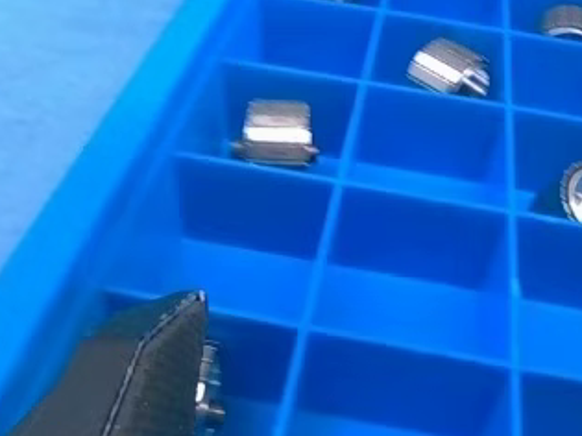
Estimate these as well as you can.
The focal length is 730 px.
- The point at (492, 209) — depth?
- 0.213 metres
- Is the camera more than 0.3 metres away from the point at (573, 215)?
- no
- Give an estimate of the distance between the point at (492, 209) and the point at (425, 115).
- 0.060 metres
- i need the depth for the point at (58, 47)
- 0.336 metres
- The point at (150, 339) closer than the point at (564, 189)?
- yes
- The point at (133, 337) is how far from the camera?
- 0.081 metres
